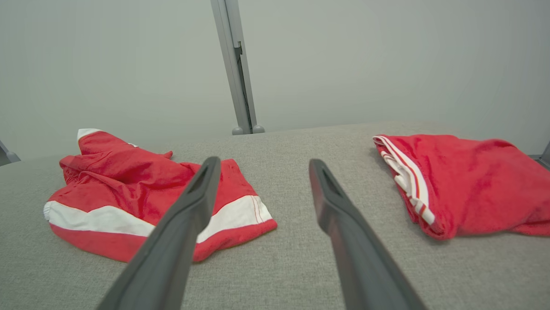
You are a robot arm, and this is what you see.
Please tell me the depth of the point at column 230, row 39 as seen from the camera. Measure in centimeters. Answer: Approx. 60.6 cm
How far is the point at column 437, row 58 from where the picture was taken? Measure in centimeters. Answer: Approx. 60.3 cm
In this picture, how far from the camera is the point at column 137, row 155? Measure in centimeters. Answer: Approx. 29.9 cm
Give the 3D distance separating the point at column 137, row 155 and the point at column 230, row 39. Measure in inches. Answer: Approx. 17.5 in
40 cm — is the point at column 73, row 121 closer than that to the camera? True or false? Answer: False
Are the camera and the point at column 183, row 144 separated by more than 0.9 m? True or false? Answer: False
